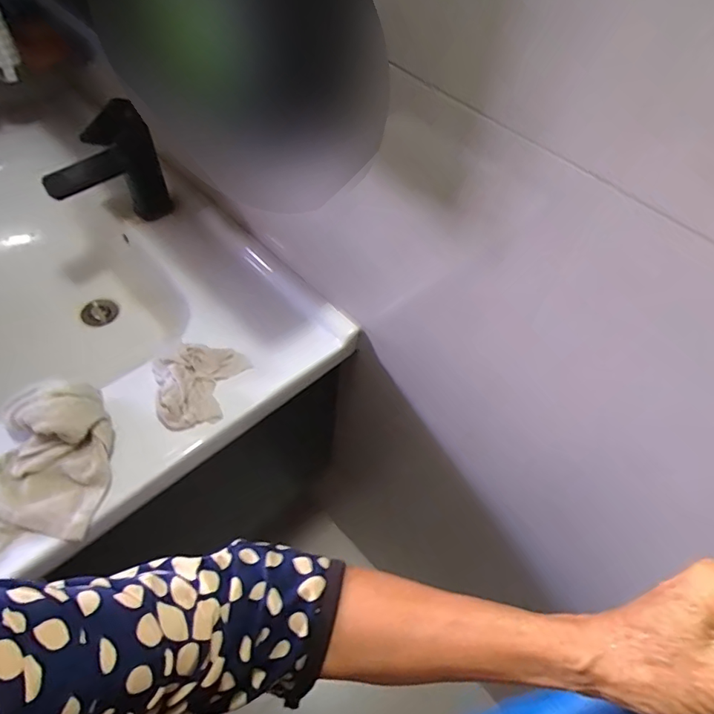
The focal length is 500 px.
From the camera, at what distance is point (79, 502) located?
52.5 cm

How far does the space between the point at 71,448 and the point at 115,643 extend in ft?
1.212

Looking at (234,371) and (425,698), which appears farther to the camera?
(425,698)

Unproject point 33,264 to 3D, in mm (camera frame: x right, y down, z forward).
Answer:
(-565, -161, 876)

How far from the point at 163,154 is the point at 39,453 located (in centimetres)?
48.3

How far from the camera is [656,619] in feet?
0.792

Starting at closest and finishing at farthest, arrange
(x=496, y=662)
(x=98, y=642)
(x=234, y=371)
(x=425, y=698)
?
(x=98, y=642)
(x=496, y=662)
(x=234, y=371)
(x=425, y=698)

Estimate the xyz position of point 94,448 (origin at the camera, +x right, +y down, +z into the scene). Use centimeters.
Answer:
(-28.4, 9.9, 54.3)

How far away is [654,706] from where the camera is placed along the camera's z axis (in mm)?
228

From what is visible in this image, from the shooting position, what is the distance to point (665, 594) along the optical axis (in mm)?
247

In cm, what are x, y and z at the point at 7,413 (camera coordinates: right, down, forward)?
(-37.8, 6.1, 54.4)

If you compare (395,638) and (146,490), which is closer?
(395,638)

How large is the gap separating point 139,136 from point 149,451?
0.436 metres

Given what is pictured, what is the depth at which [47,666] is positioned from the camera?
21.0 cm

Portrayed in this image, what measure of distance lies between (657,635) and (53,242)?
3.132 ft

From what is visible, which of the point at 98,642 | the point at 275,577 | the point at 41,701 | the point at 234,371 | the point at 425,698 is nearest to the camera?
the point at 41,701

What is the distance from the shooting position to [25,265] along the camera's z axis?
0.874 m

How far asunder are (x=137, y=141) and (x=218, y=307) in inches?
11.99

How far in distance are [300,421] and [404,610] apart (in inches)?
26.84

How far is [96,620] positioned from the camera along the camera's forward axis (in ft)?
0.762

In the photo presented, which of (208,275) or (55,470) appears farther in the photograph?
(208,275)

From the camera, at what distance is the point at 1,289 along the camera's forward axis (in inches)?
35.31

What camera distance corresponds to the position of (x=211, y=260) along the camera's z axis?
0.863m
